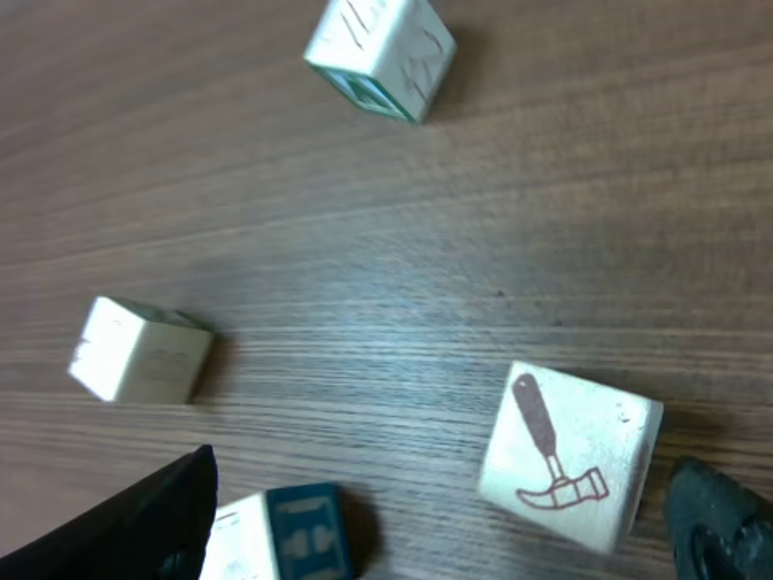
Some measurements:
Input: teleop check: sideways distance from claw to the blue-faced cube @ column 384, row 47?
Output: 0.017 meters left or so.
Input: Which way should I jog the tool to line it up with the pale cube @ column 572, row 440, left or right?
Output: I'd say right.
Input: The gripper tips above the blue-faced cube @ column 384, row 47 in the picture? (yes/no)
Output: No.
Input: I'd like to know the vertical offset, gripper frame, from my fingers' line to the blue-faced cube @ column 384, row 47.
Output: Estimate: 0.072 meters up.
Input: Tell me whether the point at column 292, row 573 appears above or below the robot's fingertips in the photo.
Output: The point at column 292, row 573 appears below the robot's fingertips in the photo.
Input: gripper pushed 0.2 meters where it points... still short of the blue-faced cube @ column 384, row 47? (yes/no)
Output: no
